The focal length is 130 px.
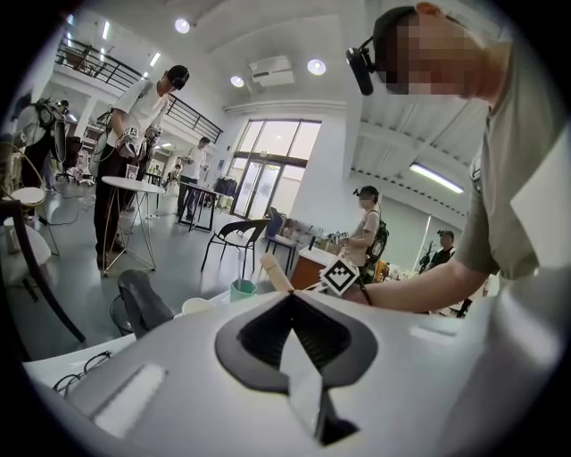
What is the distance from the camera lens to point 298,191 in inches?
157.83

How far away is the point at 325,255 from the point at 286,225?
2372 mm

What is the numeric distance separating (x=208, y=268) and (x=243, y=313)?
57.90 inches

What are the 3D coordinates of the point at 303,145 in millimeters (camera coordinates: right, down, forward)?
(565, -2791, 4213)

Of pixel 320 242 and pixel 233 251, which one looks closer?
pixel 233 251

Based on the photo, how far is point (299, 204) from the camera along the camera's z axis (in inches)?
156.36

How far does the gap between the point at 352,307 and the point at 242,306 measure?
68 mm

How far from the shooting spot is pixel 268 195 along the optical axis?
4576 millimetres

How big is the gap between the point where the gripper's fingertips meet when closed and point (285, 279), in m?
0.252

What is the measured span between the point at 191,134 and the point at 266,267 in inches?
243.49

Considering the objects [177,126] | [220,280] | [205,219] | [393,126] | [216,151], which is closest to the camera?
[220,280]

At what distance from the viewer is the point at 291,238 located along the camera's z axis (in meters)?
3.636

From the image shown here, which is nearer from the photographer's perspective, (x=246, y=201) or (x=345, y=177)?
(x=345, y=177)

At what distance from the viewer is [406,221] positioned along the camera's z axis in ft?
10.145

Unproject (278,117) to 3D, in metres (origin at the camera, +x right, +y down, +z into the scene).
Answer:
(-0.336, -4.278, 4.448)

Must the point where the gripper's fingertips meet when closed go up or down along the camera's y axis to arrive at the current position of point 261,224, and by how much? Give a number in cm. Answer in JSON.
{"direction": "up", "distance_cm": 6.7}

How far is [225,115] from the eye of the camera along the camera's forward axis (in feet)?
15.450

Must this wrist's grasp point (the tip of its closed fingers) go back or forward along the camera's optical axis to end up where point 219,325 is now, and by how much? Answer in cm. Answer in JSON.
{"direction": "back", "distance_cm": 5.2}

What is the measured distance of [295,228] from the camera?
3656 millimetres

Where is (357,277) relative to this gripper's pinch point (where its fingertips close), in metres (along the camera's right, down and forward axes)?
(0.144, 0.058, 0.153)

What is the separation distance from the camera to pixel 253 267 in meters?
1.530

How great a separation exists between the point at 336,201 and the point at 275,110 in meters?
4.248

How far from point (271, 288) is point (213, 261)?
0.724 metres

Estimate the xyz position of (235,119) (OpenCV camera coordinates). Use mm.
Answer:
(-2268, -4725, 4812)

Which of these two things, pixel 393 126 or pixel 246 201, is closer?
pixel 393 126

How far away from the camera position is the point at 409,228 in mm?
3062

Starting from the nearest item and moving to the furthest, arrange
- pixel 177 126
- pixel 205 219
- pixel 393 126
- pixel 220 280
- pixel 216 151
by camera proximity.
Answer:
pixel 220 280 < pixel 393 126 < pixel 205 219 < pixel 177 126 < pixel 216 151
